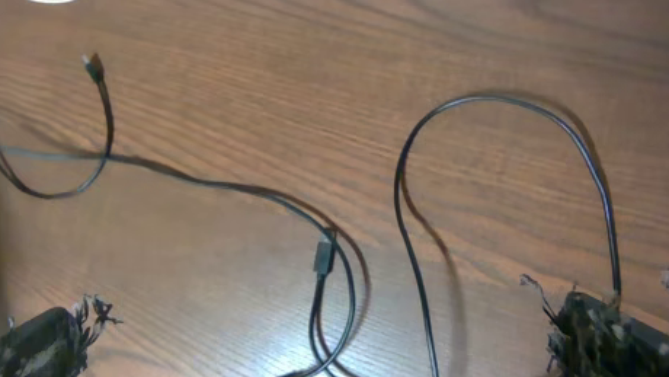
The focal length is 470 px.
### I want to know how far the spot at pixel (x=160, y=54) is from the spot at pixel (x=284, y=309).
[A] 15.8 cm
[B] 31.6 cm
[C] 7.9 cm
[B]

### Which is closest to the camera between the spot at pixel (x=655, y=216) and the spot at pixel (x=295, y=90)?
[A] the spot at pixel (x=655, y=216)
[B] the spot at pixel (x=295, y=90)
[A]

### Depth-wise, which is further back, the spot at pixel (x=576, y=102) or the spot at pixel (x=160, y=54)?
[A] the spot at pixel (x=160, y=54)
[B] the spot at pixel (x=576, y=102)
[A]

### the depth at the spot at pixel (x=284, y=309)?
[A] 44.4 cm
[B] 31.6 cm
[A]

